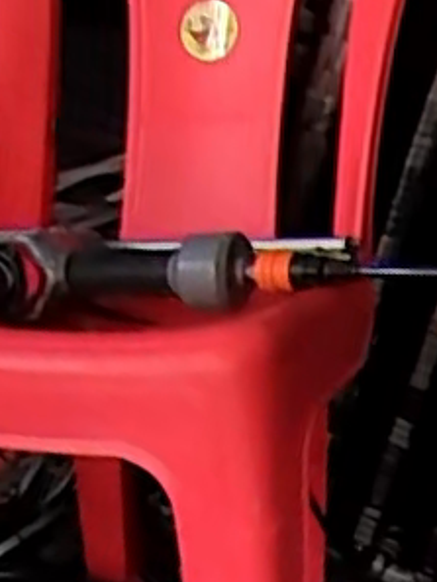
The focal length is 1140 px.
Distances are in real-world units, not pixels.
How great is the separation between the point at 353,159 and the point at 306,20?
172mm

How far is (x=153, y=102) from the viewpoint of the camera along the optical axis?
1011 millimetres

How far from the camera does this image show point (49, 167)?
991mm

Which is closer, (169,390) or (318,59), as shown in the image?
(169,390)

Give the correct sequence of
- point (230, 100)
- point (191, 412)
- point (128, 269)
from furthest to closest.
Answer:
point (230, 100) → point (128, 269) → point (191, 412)

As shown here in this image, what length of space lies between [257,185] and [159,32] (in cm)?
17.0

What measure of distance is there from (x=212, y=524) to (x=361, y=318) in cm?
26.5

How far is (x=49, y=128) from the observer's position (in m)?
1.005

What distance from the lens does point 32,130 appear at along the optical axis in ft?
3.254

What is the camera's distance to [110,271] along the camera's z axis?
0.797m

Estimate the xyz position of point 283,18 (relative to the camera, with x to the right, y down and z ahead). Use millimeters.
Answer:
(54, -223, 982)

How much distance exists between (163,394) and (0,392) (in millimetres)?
259

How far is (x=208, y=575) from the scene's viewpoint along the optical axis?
669mm

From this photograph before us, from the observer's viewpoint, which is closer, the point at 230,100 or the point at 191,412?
the point at 191,412

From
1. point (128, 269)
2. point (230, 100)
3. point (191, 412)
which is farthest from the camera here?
point (230, 100)

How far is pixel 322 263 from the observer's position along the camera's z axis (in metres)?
0.700

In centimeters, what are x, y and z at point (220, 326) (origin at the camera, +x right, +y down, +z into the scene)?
(0.1, 2.1, 68.2)

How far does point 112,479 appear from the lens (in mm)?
1055

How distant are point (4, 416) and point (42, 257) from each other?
0.524ft

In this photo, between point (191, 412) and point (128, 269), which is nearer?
point (191, 412)

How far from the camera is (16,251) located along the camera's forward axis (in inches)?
30.14

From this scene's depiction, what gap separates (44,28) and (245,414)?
50.5 centimetres

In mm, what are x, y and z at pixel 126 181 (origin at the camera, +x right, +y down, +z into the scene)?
(-78, -91, 990)
